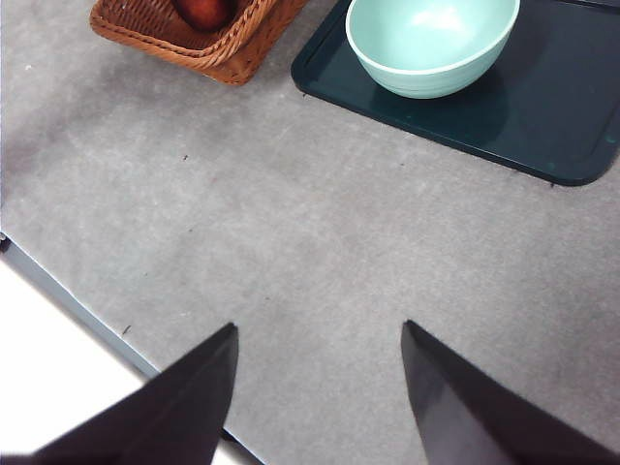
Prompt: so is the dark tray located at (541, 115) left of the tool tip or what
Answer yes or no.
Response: no

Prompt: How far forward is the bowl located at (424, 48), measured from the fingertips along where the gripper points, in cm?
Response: roughly 29.3 cm

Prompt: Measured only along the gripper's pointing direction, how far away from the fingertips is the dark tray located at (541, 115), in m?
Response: roughly 0.221 m

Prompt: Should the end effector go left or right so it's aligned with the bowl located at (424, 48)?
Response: right

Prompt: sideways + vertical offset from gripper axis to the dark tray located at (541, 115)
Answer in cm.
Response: 16.0 cm to the right; 3.5 cm up

